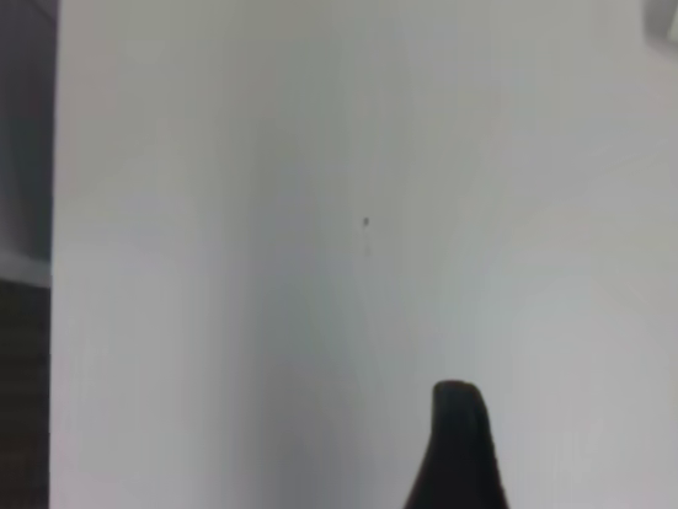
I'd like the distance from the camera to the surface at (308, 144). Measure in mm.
533 mm
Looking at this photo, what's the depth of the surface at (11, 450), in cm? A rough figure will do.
153 cm
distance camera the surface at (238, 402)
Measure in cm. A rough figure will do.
51 cm
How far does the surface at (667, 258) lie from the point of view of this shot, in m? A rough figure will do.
0.49 m
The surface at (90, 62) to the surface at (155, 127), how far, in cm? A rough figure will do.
7 cm
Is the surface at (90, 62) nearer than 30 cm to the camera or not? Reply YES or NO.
NO
